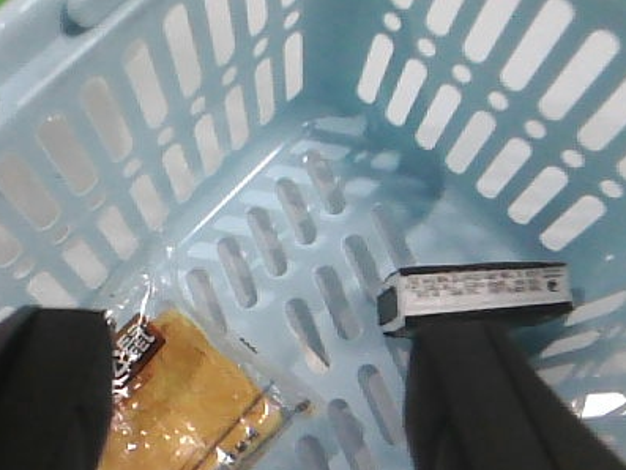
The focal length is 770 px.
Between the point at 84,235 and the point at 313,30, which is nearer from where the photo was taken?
the point at 84,235

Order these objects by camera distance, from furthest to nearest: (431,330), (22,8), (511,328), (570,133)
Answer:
1. (511,328)
2. (570,133)
3. (22,8)
4. (431,330)

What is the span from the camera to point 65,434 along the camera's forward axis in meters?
0.09

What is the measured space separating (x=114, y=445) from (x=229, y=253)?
112mm

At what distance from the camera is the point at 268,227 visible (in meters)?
0.39

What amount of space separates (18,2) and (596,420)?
21.4 centimetres

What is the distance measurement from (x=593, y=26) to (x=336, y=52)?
0.14 metres

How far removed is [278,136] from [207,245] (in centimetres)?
6.8

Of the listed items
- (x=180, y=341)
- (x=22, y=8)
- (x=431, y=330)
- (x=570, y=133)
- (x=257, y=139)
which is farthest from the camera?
(x=257, y=139)

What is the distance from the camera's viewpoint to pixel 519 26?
28.4 centimetres

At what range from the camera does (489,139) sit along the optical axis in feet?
1.13

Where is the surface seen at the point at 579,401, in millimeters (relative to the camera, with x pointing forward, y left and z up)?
(272, -90, -56)

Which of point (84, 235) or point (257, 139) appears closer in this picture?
point (84, 235)

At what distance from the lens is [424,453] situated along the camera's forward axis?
0.11 meters

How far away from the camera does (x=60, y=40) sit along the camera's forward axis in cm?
23.1

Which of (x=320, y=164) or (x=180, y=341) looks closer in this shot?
(x=180, y=341)

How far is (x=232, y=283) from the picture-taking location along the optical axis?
0.38 meters

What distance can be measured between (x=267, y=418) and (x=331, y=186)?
13.0 centimetres

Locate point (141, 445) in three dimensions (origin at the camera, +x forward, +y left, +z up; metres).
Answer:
(0.316, 0.070, -0.085)

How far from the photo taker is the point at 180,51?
11.01 inches

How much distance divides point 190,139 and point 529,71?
0.466 feet

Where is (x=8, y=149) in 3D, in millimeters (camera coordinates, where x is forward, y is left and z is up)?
(236, 95, 27)

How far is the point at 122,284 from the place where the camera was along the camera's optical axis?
37.3 centimetres
